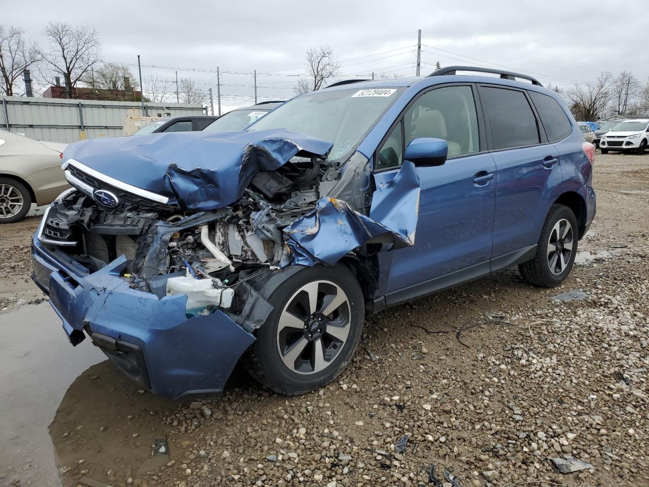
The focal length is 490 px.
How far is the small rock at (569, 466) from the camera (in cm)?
223.8
